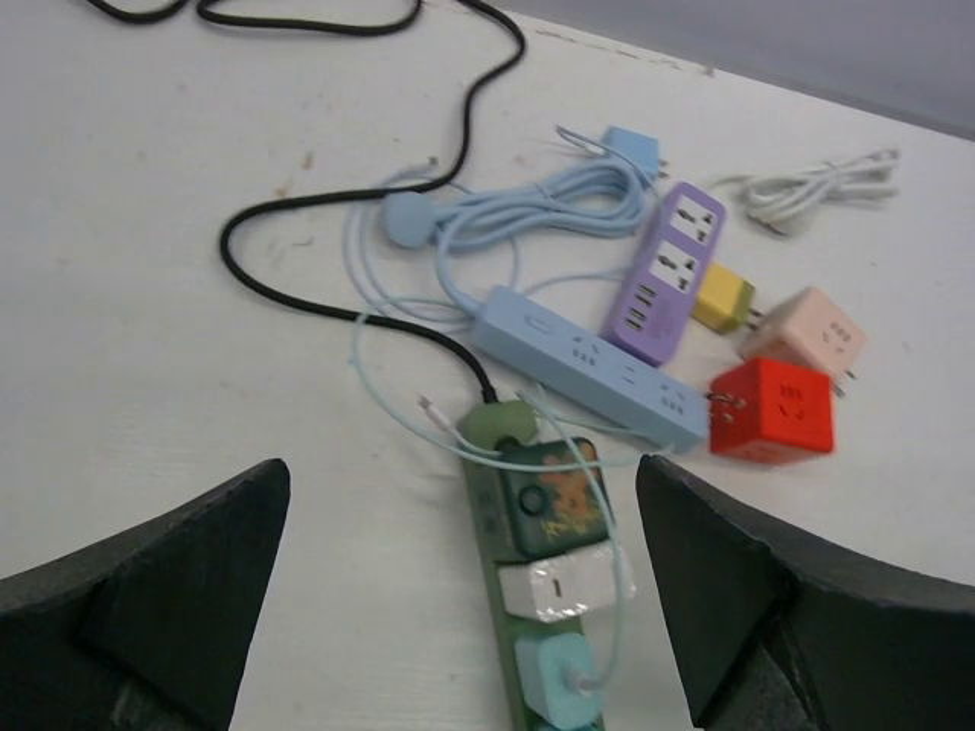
> Starting at the middle of the photo, does the path to the purple power strip at (648, 319) head away from or towards the right border?
(1) towards
(2) away from
(1) towards
> If image x increased to the left instead, would the x of the yellow plug at (722, 305) minus the x of the light blue power strip at (515, 331) be negative or positive?
(1) negative
(2) positive
(1) negative
> Suppose the image were accidentally flipped top-to-bottom. On which side of centre would the yellow plug at (722, 305) then be, right or left?
(1) left
(2) right
(2) right
> Numbering them 1 and 2 from the left in this photo, which gets number 1, the light blue power strip at (515, 331) or the red cube socket at (770, 404)?
(1) the light blue power strip
(2) the red cube socket
(1) the light blue power strip
> If arms enter from the left and right edges of the photo and the nearer arm always does the grasp, should the left arm take the red cube socket at (770, 404)?
(1) yes
(2) no
(2) no
> Pushing the purple power strip at (648, 319) from its right side in the image, would it travel toward the edge or the middle of the photo?
(1) the edge
(2) the middle
(2) the middle
